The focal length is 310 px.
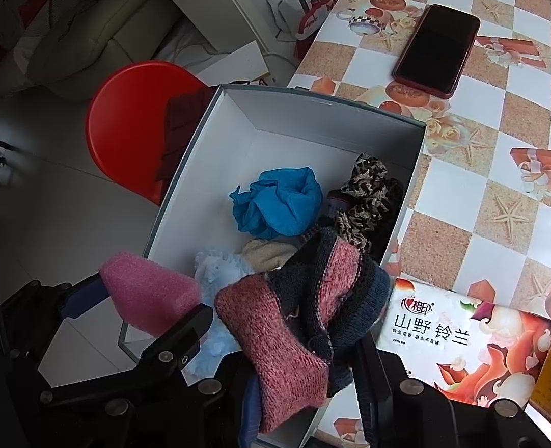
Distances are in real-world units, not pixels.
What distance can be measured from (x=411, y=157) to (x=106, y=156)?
636mm

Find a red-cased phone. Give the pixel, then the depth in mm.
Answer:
(437,48), 309 mm

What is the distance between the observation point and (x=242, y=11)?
896 mm

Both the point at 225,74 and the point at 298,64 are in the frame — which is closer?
the point at 225,74

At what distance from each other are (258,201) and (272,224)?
0.024 metres

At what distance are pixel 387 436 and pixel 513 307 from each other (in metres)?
0.275

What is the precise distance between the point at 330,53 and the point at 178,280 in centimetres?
35.1

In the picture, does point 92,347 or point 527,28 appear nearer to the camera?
point 527,28

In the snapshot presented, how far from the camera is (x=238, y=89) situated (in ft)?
0.956

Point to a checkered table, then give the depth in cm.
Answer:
[539, 142], 25.3 cm

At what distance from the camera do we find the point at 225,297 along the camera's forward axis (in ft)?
0.345

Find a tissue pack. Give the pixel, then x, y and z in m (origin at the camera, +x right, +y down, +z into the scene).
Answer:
(457, 336), at (0.139, 0.086, 0.202)

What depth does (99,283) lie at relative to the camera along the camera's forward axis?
0.178m

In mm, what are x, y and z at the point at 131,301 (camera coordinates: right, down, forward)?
(-87, 44, 170)

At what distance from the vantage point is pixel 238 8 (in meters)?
0.882

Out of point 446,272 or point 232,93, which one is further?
point 232,93

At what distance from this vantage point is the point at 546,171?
0.804 ft

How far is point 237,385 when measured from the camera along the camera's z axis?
7.9 centimetres

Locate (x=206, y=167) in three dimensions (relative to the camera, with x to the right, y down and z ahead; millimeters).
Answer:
(-73, -59, 322)

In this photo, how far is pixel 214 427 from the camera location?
0.068 metres
